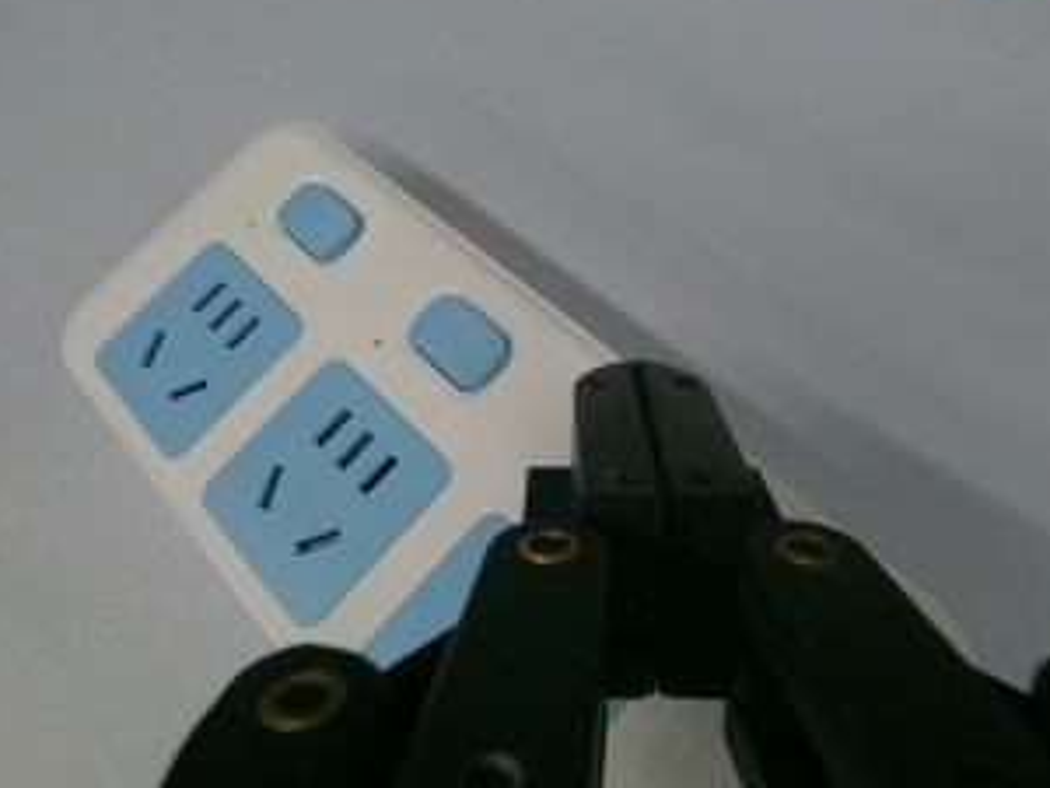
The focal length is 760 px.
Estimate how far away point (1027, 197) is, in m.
0.146
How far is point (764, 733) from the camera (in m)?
0.066
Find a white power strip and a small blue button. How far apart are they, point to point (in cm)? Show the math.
White power strip: pixel (327, 369), depth ≈ 13.5 cm
Small blue button: pixel (460, 341), depth ≈ 13.0 cm
Gap across the image ≈ 2.5 cm
Depth gap = 13.5 - 13.0 = 0.5 cm
Straight-line distance = sqrt(gap across the image^2 + depth gap^2) = sqrt(2.5^2 + 0.5^2) = 2.5 cm
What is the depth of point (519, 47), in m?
0.193
